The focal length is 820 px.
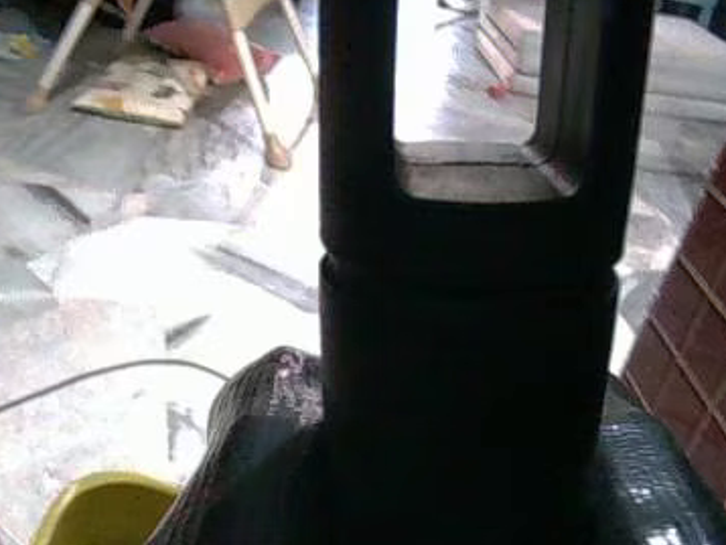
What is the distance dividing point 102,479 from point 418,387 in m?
0.54

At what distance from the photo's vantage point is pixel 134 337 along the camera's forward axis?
1.37 meters

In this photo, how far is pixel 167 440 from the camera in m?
1.17

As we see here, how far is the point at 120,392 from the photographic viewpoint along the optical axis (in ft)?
4.09

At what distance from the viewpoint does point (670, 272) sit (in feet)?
1.85

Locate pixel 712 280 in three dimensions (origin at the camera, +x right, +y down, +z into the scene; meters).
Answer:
(0.214, 0.005, 0.510)

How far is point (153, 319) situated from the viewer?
1.41 meters

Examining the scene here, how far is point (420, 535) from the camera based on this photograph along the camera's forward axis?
0.06 meters

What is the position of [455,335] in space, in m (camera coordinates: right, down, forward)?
(0.006, 0.004, 0.058)

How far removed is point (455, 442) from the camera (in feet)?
0.20

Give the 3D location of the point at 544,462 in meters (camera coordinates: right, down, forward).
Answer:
(0.014, 0.014, 0.061)

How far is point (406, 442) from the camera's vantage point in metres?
0.06

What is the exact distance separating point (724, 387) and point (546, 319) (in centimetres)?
47.5

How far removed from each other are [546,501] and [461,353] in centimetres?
1.4

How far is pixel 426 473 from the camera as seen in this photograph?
61mm
